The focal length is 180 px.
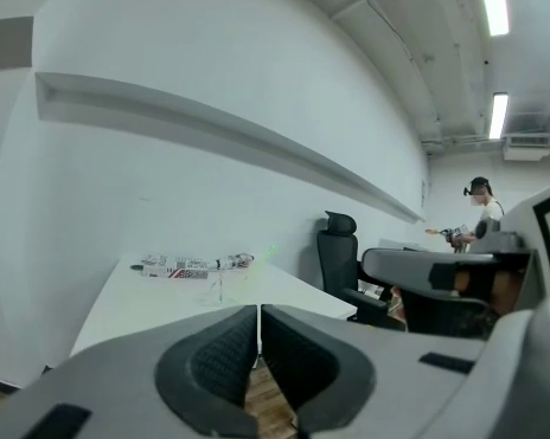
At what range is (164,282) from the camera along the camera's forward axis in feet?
1.834

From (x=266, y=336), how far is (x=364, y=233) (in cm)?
209.1

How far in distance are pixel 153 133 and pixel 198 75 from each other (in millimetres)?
342

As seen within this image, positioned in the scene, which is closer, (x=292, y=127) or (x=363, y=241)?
(x=292, y=127)

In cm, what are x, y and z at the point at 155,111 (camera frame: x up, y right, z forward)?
(52.2, -56.2, 66.2)

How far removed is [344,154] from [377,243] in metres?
1.446

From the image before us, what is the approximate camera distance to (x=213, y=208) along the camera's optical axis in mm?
890

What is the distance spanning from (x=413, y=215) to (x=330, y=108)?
3210 mm

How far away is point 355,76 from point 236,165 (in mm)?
1617

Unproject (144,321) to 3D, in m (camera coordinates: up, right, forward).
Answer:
(-0.253, -0.311, 0.333)

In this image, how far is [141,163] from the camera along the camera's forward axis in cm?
65.8

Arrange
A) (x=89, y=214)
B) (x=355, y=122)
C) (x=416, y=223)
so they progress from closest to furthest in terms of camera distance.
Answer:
(x=89, y=214) → (x=355, y=122) → (x=416, y=223)

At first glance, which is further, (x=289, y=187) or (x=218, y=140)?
(x=289, y=187)

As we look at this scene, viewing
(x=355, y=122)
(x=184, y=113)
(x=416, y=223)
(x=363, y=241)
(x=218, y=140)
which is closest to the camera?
(x=184, y=113)

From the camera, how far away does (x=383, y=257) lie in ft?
0.468

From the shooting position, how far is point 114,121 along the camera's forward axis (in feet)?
1.815

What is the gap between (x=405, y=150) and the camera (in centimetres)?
244.4

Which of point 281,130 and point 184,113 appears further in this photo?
point 281,130

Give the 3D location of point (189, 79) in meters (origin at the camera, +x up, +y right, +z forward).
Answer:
(0.611, -0.360, 0.596)

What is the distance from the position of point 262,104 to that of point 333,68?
38.51 inches

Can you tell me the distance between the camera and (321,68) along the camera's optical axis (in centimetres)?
112.1

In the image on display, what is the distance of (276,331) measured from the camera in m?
0.090

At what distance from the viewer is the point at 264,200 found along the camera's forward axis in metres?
1.081
